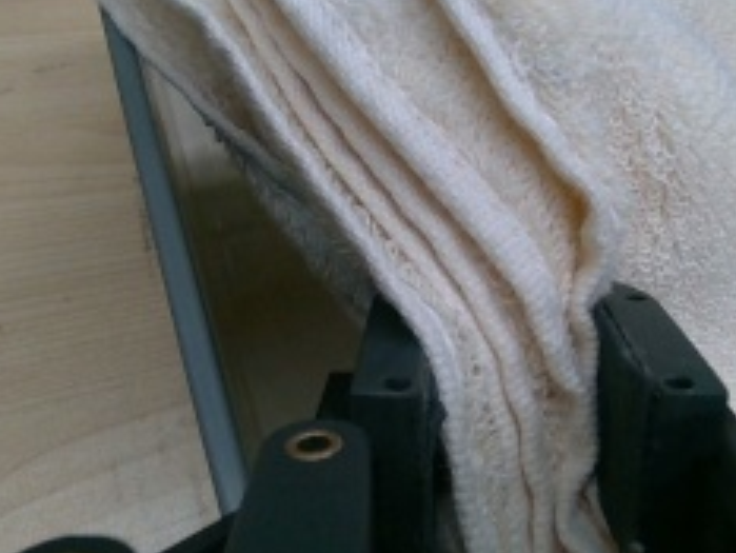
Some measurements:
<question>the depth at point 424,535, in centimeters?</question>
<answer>8 cm.</answer>
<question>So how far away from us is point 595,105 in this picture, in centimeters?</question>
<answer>10 cm.</answer>
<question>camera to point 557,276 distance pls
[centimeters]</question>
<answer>9 cm.</answer>
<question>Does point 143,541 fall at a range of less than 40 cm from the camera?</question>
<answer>Yes.</answer>
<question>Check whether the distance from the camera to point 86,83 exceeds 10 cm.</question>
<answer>Yes.</answer>
